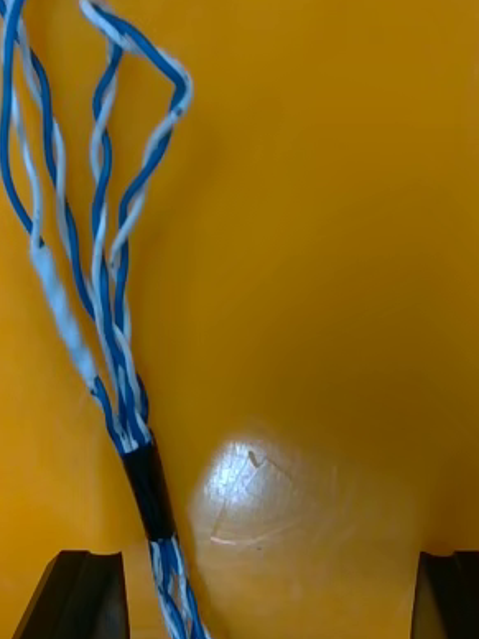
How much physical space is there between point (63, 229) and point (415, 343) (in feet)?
0.174

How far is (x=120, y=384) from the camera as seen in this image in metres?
0.101

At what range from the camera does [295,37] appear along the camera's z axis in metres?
0.078

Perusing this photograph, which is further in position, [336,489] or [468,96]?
[336,489]

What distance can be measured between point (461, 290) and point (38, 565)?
0.305ft

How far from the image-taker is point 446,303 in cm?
8.9

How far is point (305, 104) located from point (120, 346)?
4.4cm

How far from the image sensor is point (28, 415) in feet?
0.369

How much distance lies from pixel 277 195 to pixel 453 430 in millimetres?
45

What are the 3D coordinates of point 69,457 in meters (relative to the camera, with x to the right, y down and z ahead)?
(-0.029, 0.023, 0.115)

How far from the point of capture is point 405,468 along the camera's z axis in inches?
4.05

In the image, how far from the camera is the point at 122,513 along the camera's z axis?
0.388 feet

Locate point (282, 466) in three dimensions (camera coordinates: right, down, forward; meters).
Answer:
(0.007, 0.023, 0.107)

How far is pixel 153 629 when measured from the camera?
0.425 ft

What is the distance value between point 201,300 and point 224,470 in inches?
1.18

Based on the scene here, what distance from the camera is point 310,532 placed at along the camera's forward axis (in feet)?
0.366

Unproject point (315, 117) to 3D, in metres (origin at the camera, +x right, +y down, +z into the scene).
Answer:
(0.010, -0.026, 0.082)

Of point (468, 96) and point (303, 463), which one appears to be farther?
point (303, 463)

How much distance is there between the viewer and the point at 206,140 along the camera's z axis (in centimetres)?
8.6

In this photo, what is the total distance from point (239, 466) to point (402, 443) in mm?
26
